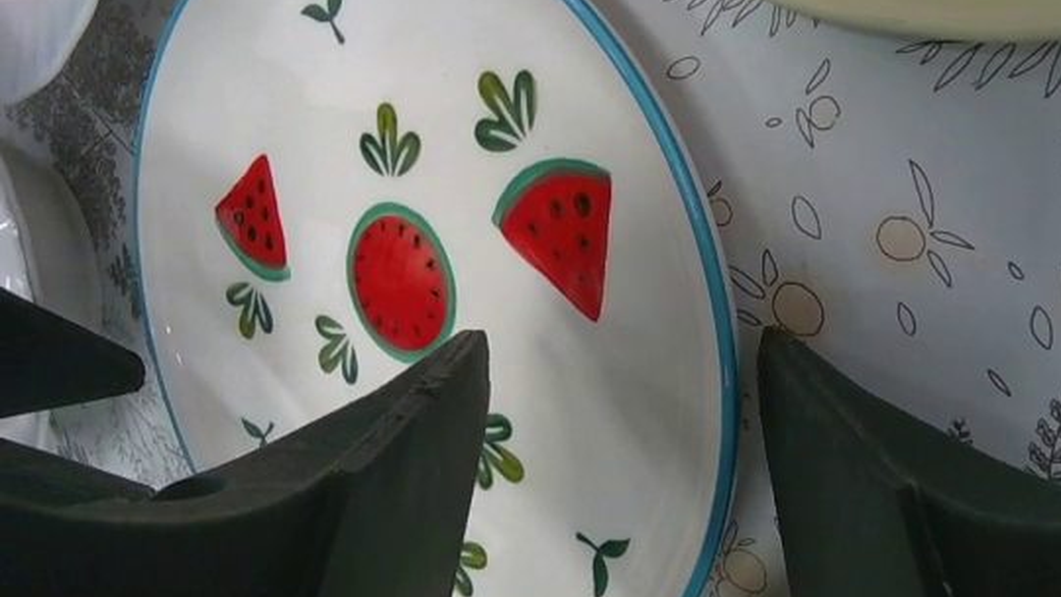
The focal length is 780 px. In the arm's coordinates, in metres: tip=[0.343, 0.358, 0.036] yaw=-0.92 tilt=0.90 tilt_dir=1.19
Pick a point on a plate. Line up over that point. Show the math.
Plate: pixel (403, 146)
Going straight down, the gripper lands at: (649, 336)
Offset right in the image: about -0.069 m
Offset up in the image: about 0.038 m
Image right, in the arm's axes = (cos(yaw), sin(yaw)) = (cos(-0.92), sin(-0.92)) = (0.606, -0.796)
Image up, in the arm's axes = (-sin(yaw), cos(yaw)) = (0.796, 0.606)
Move = offset right * image right + offset up * image up = -0.069 * (0.606, -0.796) + 0.038 * (0.796, 0.606) = (-0.012, 0.078) m
New position = tip + move = (0.343, 0.358) + (-0.012, 0.078) = (0.331, 0.436) m
Distance to move = sqrt((-0.012)^2 + 0.078^2) = 0.079 m
Lined up before moving (within 0.02 m)? 0.079 >= 0.02, so no
